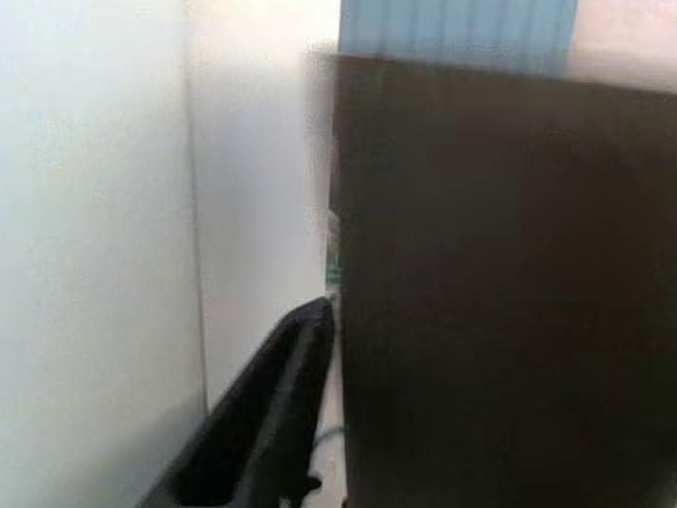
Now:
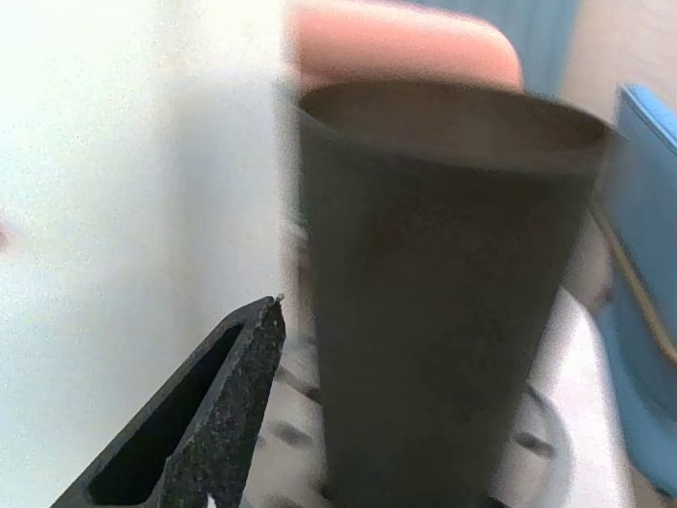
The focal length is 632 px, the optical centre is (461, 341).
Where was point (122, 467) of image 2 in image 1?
on the gripper
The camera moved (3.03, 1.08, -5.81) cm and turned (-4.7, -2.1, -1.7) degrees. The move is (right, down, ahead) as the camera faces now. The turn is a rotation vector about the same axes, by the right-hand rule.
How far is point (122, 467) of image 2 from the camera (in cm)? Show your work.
Same point in image 1: it moves with the camera, so can't triangulate
Estimated depth ≈ 8.8 cm
